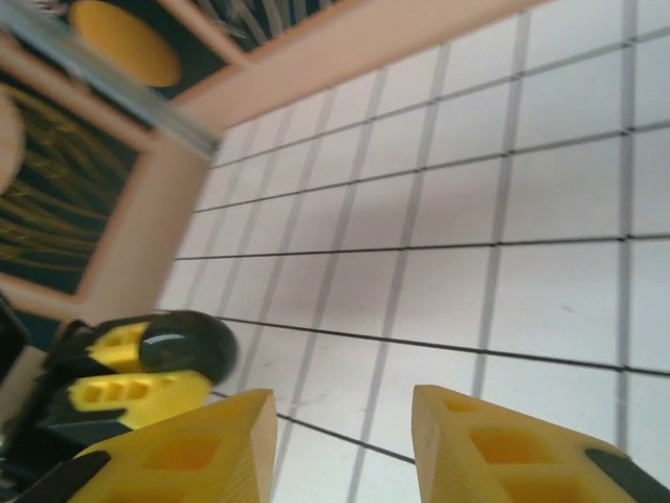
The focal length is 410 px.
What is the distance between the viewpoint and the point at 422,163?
0.482 meters

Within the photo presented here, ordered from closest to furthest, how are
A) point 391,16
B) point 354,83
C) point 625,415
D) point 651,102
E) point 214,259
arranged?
point 625,415 → point 651,102 → point 391,16 → point 354,83 → point 214,259

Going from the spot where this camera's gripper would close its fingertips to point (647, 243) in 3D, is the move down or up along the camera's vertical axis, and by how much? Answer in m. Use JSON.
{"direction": "up", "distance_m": 0.044}

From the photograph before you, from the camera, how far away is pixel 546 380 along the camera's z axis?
31.1 cm

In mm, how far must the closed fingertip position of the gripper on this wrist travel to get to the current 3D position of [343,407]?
343

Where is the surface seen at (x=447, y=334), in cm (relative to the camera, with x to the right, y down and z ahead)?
(10.3, 7.2, 37.7)

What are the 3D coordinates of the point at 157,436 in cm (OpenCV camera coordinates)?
(-3.0, 3.0, 6.9)

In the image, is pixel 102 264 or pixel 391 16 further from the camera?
pixel 102 264

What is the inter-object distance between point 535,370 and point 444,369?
0.076m

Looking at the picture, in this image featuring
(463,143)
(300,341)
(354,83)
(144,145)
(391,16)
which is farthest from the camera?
(144,145)

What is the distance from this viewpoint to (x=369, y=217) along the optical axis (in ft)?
1.646

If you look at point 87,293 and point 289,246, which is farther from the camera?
point 87,293

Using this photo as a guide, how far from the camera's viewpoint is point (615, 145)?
0.349 m

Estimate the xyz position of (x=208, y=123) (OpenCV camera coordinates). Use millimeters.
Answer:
(-267, -281, 873)

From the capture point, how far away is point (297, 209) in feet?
1.972

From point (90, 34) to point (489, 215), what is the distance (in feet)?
2.401

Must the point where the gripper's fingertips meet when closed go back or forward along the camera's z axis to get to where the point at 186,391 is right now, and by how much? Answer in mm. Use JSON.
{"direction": "forward", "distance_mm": 103}

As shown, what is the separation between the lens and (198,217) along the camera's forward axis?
0.792 meters

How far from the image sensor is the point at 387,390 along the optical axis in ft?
1.285

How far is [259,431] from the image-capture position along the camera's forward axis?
7.8cm

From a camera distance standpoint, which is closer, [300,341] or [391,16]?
[300,341]

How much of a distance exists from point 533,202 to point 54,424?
0.384 m

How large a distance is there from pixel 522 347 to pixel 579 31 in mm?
329

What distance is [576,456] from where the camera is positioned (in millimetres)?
60

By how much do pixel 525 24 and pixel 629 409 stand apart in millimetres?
415

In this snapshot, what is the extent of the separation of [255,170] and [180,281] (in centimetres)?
23.8

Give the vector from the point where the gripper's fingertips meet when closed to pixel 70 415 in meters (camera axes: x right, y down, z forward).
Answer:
(-0.125, 0.040, 0.097)
